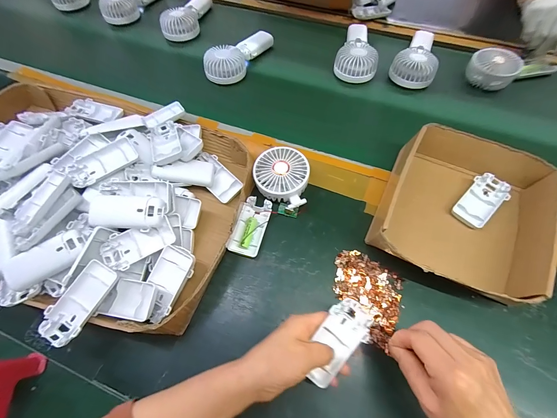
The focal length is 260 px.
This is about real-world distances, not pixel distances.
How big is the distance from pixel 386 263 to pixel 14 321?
1.746 ft

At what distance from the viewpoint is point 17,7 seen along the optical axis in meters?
0.907

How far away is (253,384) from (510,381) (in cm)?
31.2

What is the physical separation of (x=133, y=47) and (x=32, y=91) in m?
0.304

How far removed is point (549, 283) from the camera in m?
0.295

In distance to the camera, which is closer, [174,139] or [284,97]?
[174,139]

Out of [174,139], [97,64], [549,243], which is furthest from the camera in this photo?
[97,64]

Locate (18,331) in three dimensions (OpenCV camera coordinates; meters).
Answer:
(-0.357, 0.168, 0.361)

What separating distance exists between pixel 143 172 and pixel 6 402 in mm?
995

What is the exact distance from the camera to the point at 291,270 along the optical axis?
0.382 meters

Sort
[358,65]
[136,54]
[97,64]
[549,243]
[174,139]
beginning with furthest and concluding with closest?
[97,64]
[136,54]
[358,65]
[174,139]
[549,243]

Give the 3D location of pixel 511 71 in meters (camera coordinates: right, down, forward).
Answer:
(0.450, -0.266, 0.508)

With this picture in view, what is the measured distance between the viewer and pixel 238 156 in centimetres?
45.9

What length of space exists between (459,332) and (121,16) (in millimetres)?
986

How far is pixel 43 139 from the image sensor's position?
0.408 m

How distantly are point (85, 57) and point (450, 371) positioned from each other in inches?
45.06

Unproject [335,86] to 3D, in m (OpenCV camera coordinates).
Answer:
(0.119, -0.254, 0.544)

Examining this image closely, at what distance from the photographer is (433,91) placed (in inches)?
21.67

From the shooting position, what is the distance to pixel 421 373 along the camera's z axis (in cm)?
24.5

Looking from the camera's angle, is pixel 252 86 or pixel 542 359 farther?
pixel 252 86

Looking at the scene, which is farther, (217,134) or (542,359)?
(217,134)

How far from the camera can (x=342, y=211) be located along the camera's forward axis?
42.1 cm

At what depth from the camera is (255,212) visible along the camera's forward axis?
0.426 metres
